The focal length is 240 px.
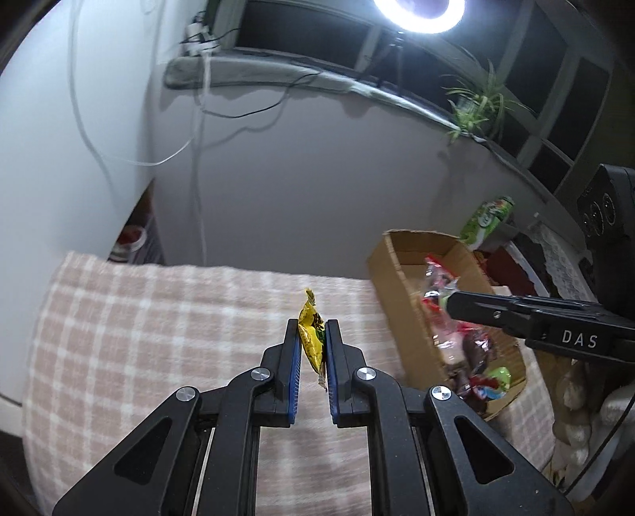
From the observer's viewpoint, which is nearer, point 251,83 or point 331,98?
point 251,83

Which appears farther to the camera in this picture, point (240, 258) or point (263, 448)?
point (240, 258)

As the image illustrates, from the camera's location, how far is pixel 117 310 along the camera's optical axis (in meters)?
0.199

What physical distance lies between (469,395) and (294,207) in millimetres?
635

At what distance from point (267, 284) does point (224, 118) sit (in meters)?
0.440

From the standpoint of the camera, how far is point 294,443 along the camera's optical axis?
0.577 ft

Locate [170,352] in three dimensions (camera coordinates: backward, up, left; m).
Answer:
(-0.196, -0.086, 0.138)

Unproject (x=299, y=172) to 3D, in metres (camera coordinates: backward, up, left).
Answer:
(-0.614, 0.243, 0.035)

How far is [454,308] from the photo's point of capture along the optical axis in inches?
5.48

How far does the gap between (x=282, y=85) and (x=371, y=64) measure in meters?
0.256

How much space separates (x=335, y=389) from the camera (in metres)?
0.073

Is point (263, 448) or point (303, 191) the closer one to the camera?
point (263, 448)

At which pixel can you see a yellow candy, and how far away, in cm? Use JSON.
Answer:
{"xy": [310, 337], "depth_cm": 10.3}

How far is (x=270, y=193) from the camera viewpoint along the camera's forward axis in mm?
654

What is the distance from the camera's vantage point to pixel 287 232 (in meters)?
0.769

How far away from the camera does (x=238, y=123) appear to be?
48.9cm

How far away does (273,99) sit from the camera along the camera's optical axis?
0.457 metres

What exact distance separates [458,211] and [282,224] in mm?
647
